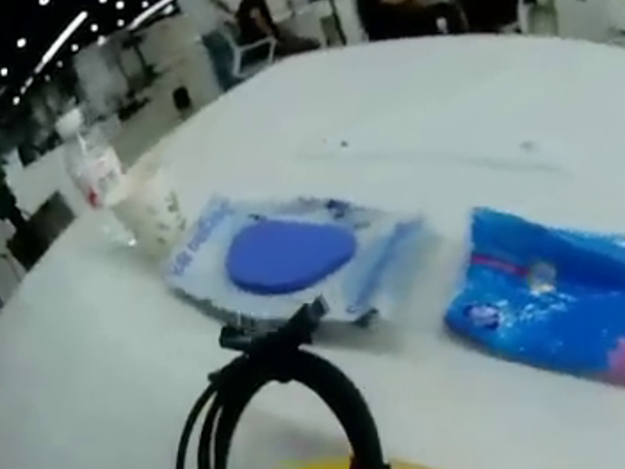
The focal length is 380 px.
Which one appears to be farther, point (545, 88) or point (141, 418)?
point (545, 88)

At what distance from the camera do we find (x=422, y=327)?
20.2 centimetres

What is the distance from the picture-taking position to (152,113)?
4.334 metres

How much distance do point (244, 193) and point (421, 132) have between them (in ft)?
0.651

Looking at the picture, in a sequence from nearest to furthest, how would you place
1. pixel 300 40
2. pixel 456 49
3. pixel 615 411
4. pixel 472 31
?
pixel 615 411
pixel 456 49
pixel 472 31
pixel 300 40

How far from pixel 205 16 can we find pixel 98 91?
2022 millimetres

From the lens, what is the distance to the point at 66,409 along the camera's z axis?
25.2 cm

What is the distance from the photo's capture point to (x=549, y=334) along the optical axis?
0.516 ft

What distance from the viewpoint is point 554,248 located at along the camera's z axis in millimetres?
169

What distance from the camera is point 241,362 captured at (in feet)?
0.470

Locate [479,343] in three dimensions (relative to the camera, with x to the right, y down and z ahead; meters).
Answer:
(0.088, 0.056, 0.180)

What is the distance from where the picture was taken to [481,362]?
0.563 feet

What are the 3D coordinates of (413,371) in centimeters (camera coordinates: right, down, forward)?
(5.2, 7.1, 18.2)

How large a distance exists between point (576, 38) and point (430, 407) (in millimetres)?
2881

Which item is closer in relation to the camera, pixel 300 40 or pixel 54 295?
pixel 54 295

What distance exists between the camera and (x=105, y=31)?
12.489 feet

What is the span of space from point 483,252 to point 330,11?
3.600 meters
